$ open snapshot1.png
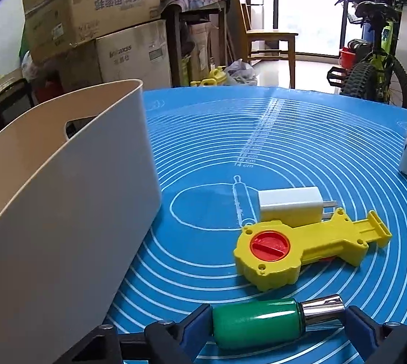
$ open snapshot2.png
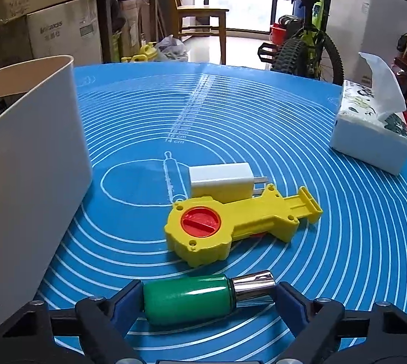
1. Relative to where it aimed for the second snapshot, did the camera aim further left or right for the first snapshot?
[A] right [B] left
B
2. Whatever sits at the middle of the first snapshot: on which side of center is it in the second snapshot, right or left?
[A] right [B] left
B
